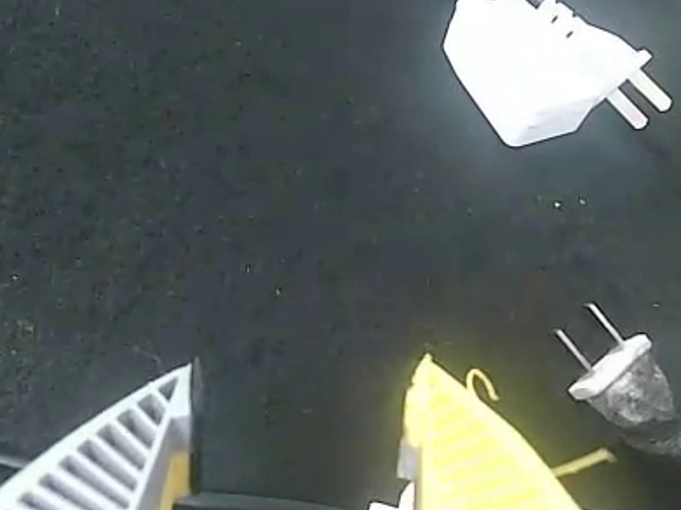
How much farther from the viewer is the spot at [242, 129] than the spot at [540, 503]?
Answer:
Approx. 0.15 metres
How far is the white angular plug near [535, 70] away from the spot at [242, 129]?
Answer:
Approx. 0.09 metres
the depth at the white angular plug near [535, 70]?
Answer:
Approx. 0.25 metres
